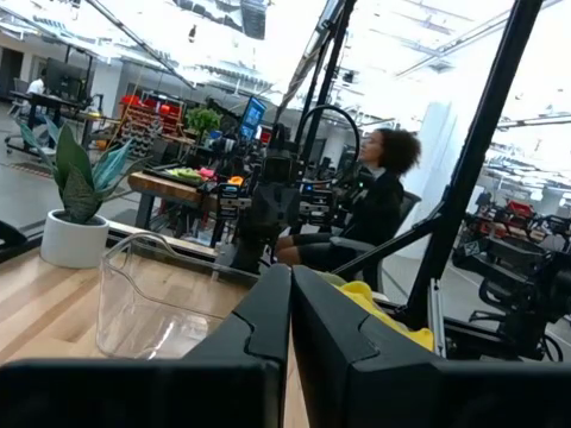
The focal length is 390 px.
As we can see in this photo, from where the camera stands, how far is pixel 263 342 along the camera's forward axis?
62mm

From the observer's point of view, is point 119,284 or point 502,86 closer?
point 119,284

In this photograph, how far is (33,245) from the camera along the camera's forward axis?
62.0cm

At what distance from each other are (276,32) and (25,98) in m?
3.104

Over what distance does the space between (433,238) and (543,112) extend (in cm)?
440.9

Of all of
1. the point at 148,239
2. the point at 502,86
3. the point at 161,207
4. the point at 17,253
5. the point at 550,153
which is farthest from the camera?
the point at 550,153

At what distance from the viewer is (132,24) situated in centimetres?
462.9

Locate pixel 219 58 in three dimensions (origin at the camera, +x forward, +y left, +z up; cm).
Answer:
(469.7, 81.6, 190.4)

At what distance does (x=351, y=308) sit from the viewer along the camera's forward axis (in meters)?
0.077

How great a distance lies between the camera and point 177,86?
4954 mm

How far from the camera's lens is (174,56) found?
4.732 metres

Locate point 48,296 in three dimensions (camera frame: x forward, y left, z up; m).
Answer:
(0.497, 0.321, -0.112)

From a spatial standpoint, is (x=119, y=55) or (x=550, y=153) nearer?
(x=550, y=153)

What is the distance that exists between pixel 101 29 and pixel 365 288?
522.7 centimetres

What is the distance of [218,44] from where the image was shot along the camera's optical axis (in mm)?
4652

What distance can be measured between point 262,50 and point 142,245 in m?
4.352

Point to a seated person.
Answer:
(371,203)

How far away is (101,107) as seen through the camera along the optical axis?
4.883m
